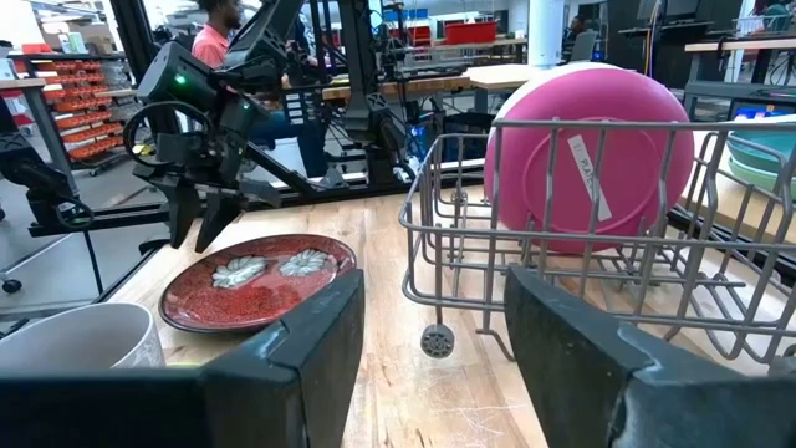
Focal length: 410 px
Before approaching the mug, how far must I move horizontally and vertically to be lined up in cm? Number only. Use signs: + is left and up.

(22.4, -12.1)

fingertips to the dark plate located at (241, 286) under 30 centimeters? (Y/N)

N

Would the gripper still be short of the mug after advancing 20 centimeters in the direction it points? (Y/N)

N

